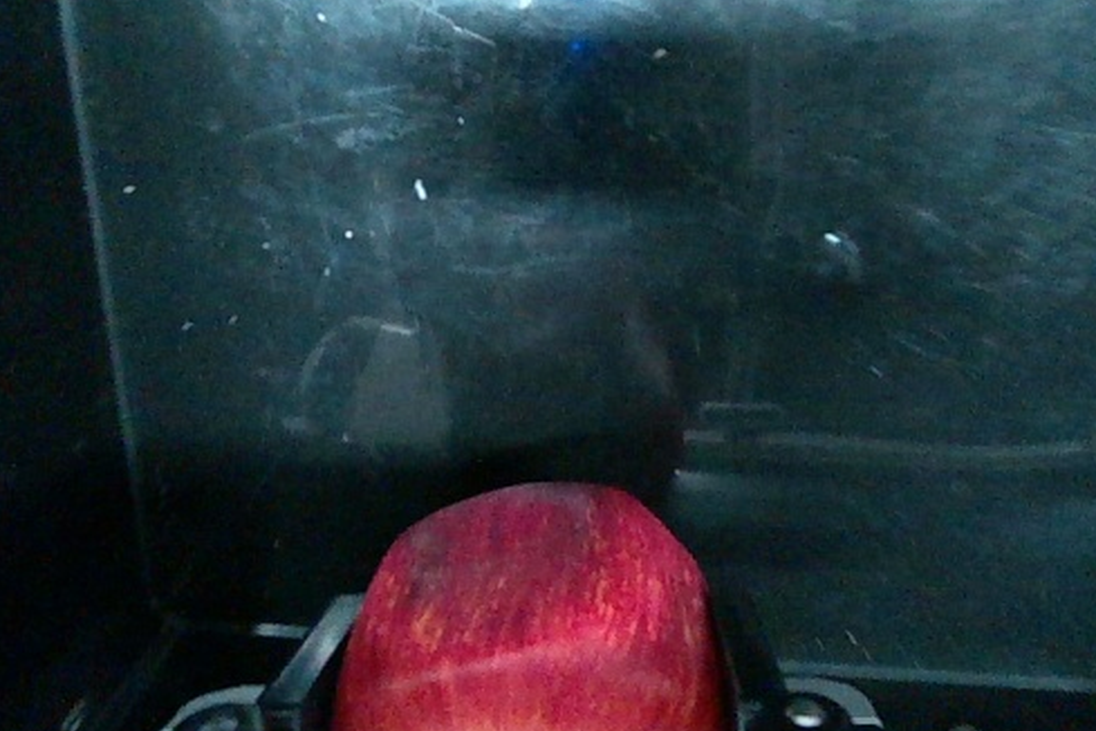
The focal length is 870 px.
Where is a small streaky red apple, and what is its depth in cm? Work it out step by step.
Location: (532, 676)
Endpoints: (346, 658), (720, 658)
Size in the image = 720 - 346 = 374 px
Real size ~ 5.7 cm
Depth = focal length * real size / size in the image = 870 * 5.7 / 374 = 13.3 cm
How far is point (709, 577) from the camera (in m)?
0.200
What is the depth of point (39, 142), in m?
0.156
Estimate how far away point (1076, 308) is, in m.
0.173
